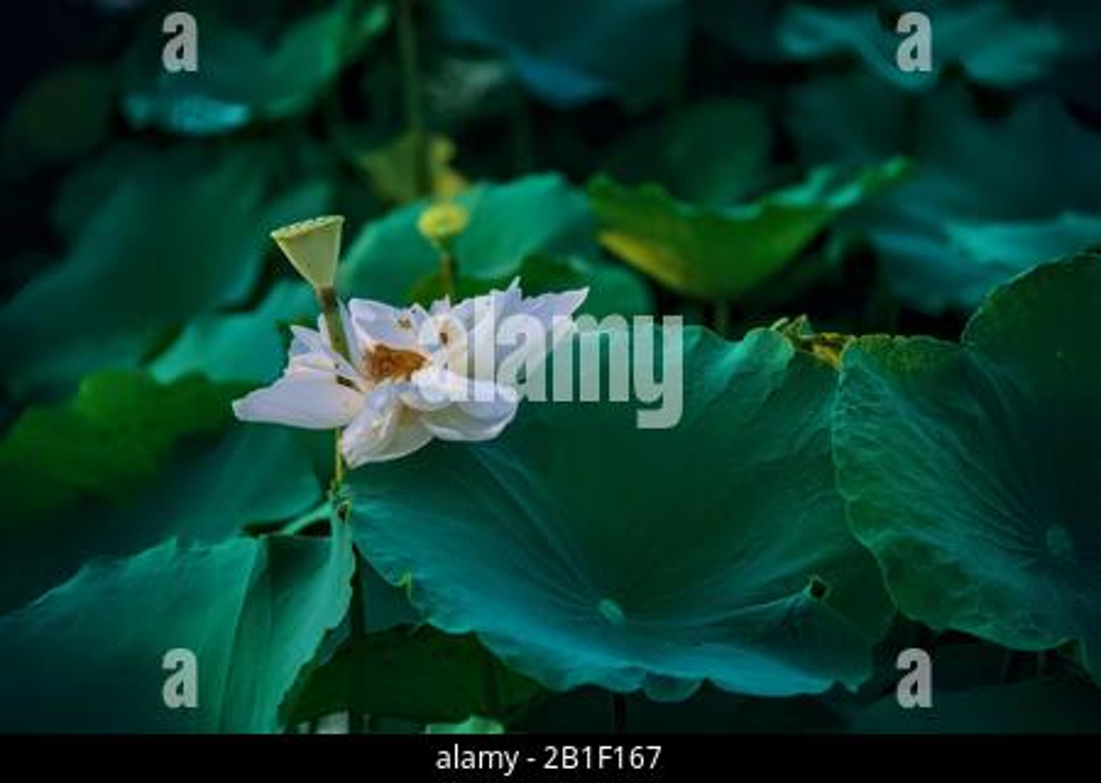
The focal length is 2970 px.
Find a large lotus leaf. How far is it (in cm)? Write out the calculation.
Position in the image: (644, 532)
Edges: (355, 532), (855, 541)
Size in the image = √((855 − 355)² + (541 − 532)²) = 500 px
Real size ≈ 32.0 cm
Distance from the camera = focal length × real size ÷ size in the image = 2970 × 32.0 ÷ 500 = 190.1 cm
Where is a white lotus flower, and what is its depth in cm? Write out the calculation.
Position in the image: (409, 373)
Edges: (238, 417), (571, 329)
Size in the image = √((571 − 238)² + (417 − 329)²) = 344 px
Real size ≈ 20.9 cm
Distance from the camera = focal length × real size ÷ size in the image = 2970 × 20.9 ÷ 344 = 180.4 cm
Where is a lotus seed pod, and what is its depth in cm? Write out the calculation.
Position in the image: (311, 248)
Edges: (302, 221), (326, 287)
Size in the image = √((326 − 302)² + (287 − 221)²) = 70 px
Real size ≈ 4.2 cm
Distance from the camera = focal length × real size ÷ size in the image = 2970 × 4.2 ÷ 70 = 178.2 cm
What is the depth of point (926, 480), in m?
1.839
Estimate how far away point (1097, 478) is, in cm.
192.2
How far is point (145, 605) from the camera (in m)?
1.969
